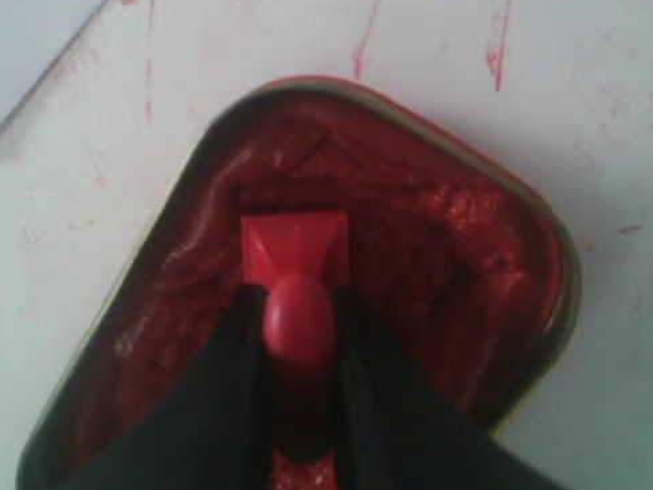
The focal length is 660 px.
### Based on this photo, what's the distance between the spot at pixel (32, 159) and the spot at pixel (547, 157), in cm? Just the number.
12.4

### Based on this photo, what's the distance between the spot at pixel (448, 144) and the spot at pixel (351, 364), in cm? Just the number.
6.4

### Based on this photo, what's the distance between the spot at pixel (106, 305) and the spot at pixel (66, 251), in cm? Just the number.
1.7

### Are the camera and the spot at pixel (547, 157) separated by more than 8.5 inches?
Nope.

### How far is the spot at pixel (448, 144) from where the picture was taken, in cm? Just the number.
14.0

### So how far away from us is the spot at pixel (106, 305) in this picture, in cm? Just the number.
16.7

